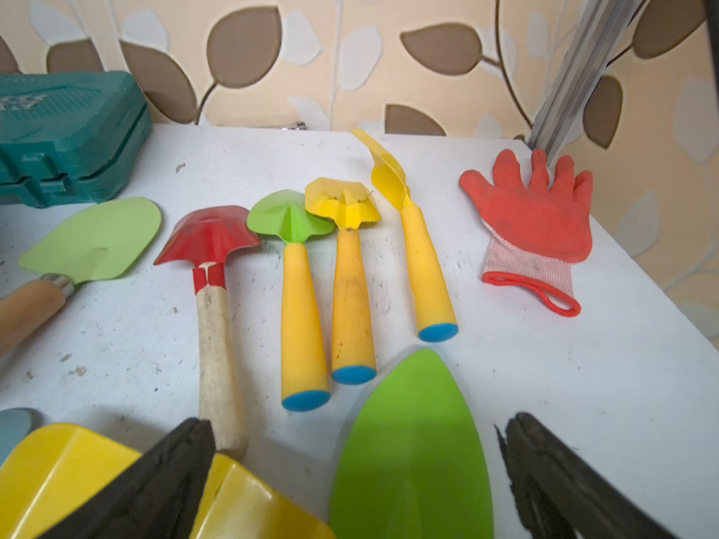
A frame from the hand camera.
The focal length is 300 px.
estimated depth of pixel (685,180): 290 millimetres
depth reading for pixel (369,126): 433 millimetres
pixel (638,179) camera distance: 332 millimetres
shallower of pixel (616,362) and pixel (157,164): Pixel (616,362)
pixel (281,196) distance from lens: 284 millimetres
